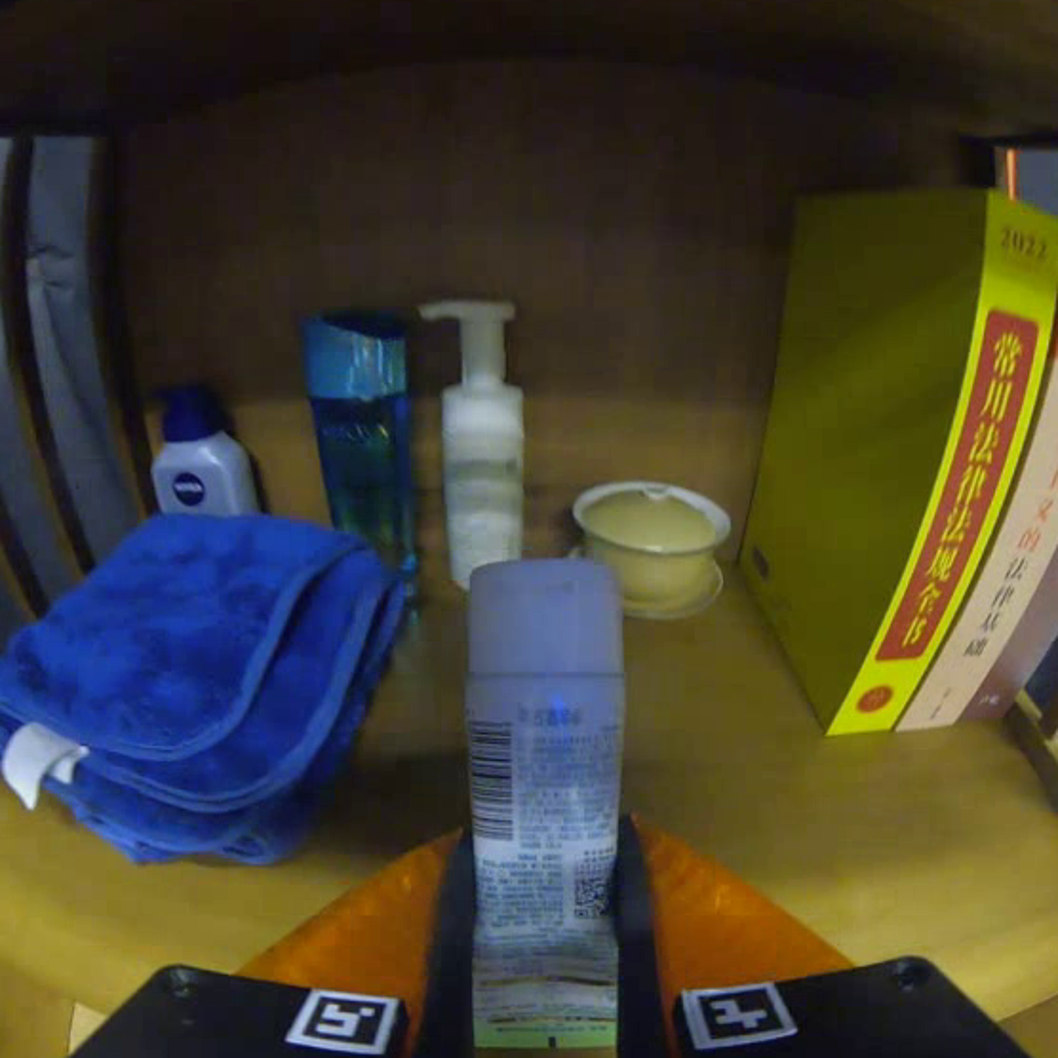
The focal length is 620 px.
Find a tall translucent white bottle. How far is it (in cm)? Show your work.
Pixel: (545, 737)
Edge pixels: (470, 803), (619, 803)
Span in pixels = 619 - 470 = 149 px
Physical span ~ 3.0 cm
Depth = focal length * physical span / span in pixels = 620 * 3.0 / 149 = 12.5 cm
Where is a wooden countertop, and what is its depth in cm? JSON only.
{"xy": [895, 832], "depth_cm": 21.7}
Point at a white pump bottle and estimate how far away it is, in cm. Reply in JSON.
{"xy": [480, 450], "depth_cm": 32.2}
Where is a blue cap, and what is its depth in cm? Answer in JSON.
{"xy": [191, 413], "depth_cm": 31.5}
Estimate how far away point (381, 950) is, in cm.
8.3
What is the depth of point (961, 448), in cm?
17.6
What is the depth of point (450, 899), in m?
0.104
